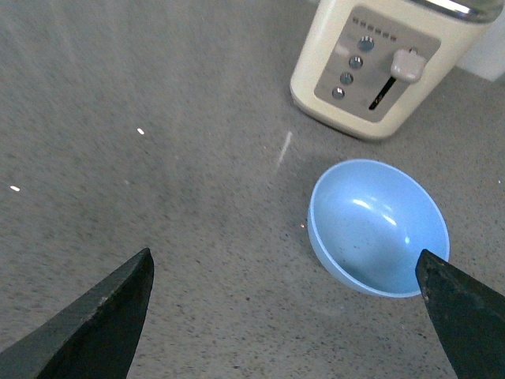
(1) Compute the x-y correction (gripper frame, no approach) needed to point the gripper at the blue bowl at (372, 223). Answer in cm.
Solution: 12.2 centimeters to the right, then 12.8 centimeters down
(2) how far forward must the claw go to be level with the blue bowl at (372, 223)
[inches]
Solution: 7.9 inches
